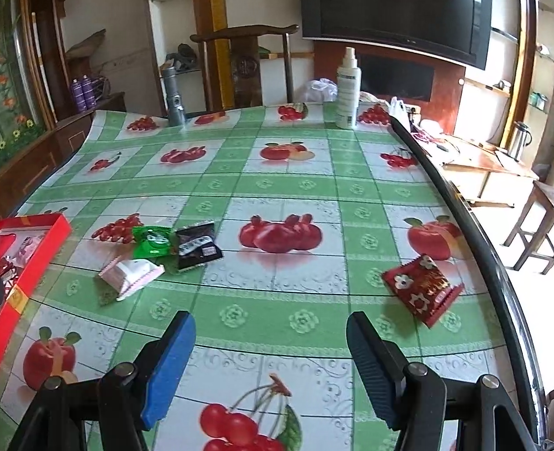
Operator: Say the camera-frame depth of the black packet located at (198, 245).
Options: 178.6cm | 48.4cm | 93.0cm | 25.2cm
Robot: 25.2cm
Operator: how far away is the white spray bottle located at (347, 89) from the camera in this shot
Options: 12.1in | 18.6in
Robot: 18.6in
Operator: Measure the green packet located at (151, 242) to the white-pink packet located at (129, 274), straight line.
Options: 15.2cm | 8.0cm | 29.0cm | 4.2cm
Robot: 4.2cm
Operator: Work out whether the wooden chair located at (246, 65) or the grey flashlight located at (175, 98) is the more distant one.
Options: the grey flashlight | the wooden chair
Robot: the wooden chair
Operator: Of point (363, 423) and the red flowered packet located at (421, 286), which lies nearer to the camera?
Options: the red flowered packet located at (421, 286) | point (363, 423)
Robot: point (363, 423)
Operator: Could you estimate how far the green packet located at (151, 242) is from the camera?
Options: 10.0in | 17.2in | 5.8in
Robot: 10.0in
